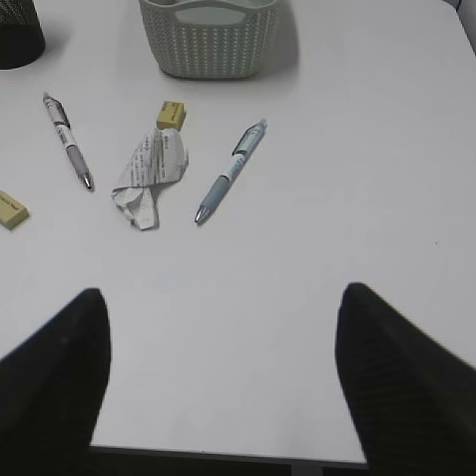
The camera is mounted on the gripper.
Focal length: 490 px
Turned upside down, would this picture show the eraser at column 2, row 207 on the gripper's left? no
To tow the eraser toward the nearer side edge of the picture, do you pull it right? no
